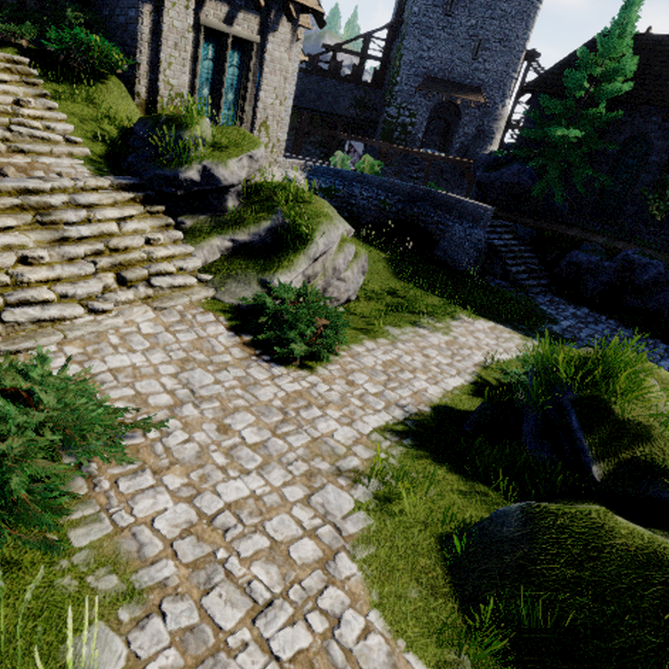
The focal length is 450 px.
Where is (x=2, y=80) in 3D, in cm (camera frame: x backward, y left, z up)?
(-892, 728, 557)

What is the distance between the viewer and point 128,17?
37.9 feet

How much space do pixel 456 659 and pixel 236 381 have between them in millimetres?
4308

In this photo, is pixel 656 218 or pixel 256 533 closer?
pixel 256 533

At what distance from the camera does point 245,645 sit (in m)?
3.65

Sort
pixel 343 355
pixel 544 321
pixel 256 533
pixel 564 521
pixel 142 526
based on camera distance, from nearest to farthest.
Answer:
pixel 142 526
pixel 256 533
pixel 564 521
pixel 343 355
pixel 544 321

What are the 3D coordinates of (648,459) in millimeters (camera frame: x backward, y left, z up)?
(-6130, -3810, -1507)

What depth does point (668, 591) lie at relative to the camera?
4367mm

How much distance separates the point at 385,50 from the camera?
4015cm

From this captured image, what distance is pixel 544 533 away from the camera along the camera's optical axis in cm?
494

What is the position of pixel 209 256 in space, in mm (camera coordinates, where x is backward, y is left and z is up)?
(-9332, 2681, 1672)

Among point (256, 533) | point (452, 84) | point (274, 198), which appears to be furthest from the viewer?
point (452, 84)

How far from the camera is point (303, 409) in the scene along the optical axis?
6870 millimetres

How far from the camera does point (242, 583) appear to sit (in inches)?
161

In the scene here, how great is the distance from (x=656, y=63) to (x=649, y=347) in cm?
1547

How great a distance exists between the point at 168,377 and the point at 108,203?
4.17 m

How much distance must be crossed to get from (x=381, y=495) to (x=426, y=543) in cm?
73

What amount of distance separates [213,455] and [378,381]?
380cm

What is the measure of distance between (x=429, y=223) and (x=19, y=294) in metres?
16.9

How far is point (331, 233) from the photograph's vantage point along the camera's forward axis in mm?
10357

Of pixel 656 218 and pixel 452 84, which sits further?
pixel 452 84

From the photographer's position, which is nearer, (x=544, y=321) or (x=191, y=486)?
(x=191, y=486)

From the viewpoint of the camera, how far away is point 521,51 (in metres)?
36.9
